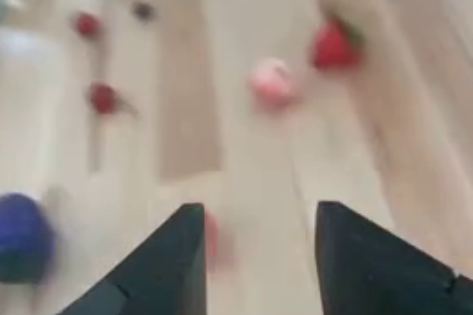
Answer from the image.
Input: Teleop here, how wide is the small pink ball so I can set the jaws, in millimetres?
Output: 33 millimetres
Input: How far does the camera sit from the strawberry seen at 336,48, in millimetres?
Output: 380 millimetres
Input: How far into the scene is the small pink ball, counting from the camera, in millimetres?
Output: 374 millimetres
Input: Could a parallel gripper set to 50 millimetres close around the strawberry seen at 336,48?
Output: yes
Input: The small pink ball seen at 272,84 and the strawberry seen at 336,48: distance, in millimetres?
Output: 50 millimetres
